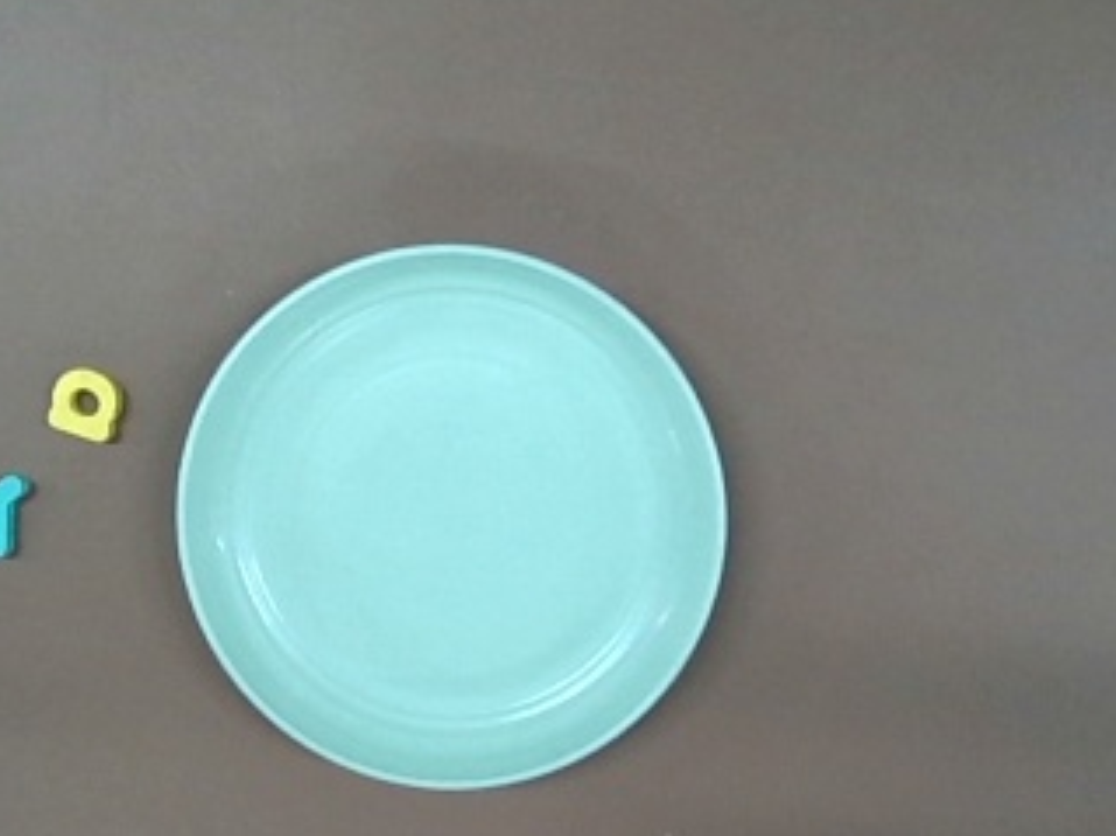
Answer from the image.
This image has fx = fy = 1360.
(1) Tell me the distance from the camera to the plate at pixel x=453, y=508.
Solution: approx. 50.8 cm
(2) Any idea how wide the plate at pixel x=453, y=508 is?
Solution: approx. 19.7 cm
